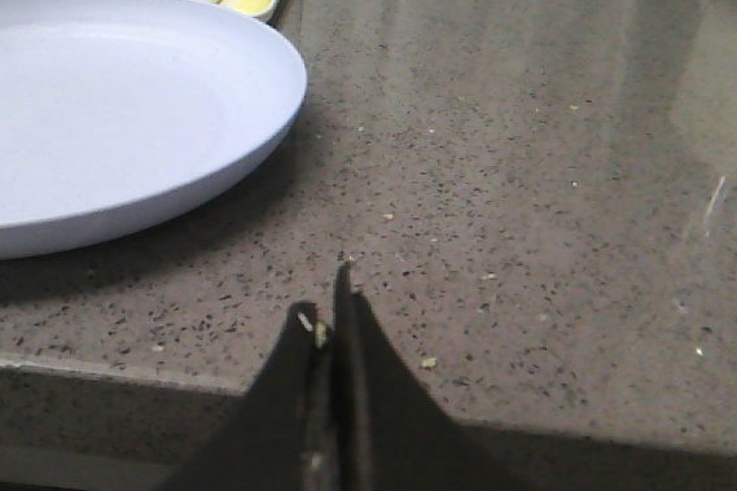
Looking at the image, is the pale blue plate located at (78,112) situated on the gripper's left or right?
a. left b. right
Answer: a
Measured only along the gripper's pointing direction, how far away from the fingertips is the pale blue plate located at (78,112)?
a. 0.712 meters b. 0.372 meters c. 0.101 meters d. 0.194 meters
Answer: d
